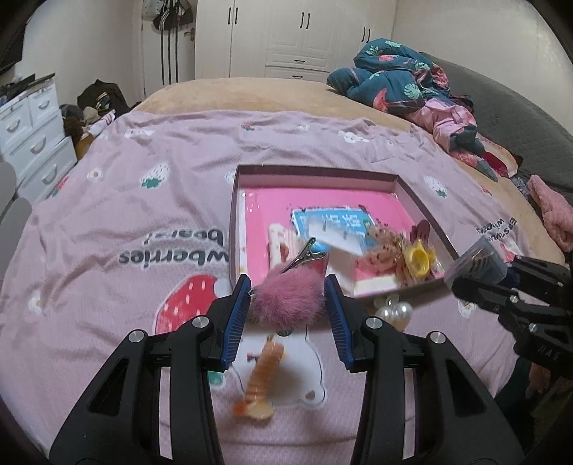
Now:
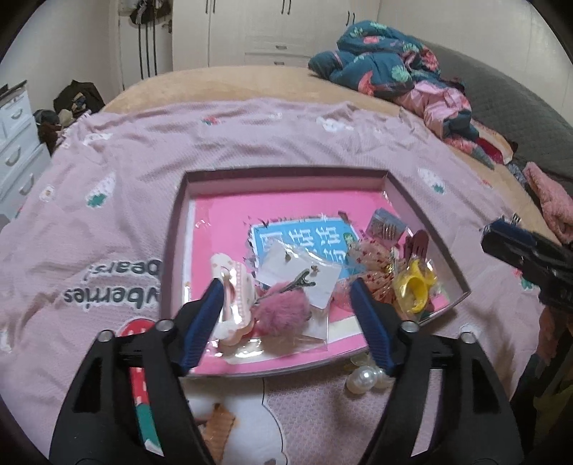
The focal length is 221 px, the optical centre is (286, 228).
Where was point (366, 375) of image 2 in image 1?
[386, 312]
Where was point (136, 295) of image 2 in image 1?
[198, 255]
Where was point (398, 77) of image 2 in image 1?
[410, 95]
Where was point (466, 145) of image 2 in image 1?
[471, 158]
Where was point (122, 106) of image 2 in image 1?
[156, 108]
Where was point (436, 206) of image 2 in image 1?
[438, 206]
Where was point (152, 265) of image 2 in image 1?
[213, 233]
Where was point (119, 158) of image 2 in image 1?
[168, 151]
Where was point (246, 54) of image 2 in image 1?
[266, 66]
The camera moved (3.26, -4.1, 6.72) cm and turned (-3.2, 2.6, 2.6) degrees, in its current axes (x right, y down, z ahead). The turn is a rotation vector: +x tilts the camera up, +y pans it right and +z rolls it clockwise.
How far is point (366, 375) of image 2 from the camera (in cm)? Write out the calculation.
Match in image 1: (386, 312)
Lens distortion: too large to triangulate
Depth ≈ 12.8 cm
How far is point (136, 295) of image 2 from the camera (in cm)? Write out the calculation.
Match in image 1: (198, 255)
Lens distortion: too large to triangulate
Depth ≈ 16.8 cm
